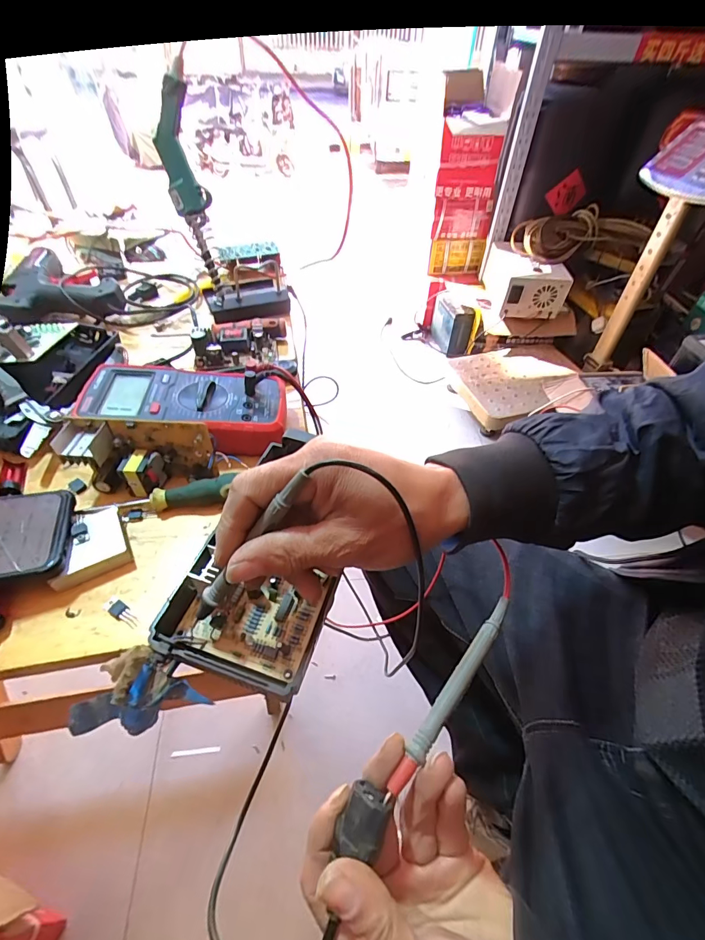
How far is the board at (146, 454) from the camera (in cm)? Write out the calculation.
Edge pixels: (50, 445), (215, 453)
Physical span across the view ≈ 14.0 cm
Apparent span = √((215 − 50)² + (453 − 445)²) = 165 px
Focal length ≈ 410 px
Depth = focal length × physical span / apparent span = 410 × 14.0 / 165 = 34.8 cm
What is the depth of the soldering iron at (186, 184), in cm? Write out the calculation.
Edge pixels: (172, 63), (216, 290)
Physical span across the view ≈ 26.6 cm
Apparent span = √((216 − 172)² + (290 − 63)²) = 231 px
Depth = focal length × physical span / apparent span = 410 × 26.6 / 231 = 47.2 cm
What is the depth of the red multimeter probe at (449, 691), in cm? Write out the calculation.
Edge pixels: (507, 596), (387, 799)
Physical span across the view ≈ 13.8 cm
Apparent span = √((507 − 387)² + (799 − 596)²) = 236 px
Depth = focal length × physical span / apparent span = 410 × 13.8 / 236 = 24.0 cm
